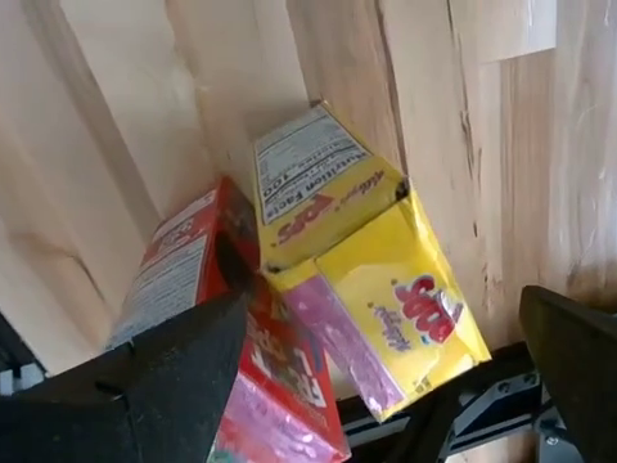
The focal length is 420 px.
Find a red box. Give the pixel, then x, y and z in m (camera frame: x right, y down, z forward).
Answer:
(187, 269), at (-0.040, 0.013, 0.143)

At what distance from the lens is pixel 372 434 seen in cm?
28.0

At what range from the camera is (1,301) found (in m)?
0.22

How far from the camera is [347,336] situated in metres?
0.10

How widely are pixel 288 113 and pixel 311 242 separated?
0.12 metres

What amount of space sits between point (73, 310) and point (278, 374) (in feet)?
0.51

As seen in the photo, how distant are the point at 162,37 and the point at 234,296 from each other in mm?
134

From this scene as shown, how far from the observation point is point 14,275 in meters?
0.22

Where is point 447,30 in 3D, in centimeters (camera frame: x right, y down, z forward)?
(6.7, -9.6, 19.2)

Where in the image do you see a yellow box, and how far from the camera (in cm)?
(360, 245), 9.7 cm

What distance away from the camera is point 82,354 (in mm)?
245

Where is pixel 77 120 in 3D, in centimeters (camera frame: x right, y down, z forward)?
(-10.0, -4.9, 19.1)

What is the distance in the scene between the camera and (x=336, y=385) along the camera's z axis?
283mm

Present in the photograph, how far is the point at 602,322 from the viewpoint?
77 mm

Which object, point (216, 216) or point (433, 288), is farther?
point (216, 216)

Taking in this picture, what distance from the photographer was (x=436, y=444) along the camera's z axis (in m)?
0.24

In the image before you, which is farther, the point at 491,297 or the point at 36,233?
the point at 491,297

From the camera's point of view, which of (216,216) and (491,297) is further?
(491,297)
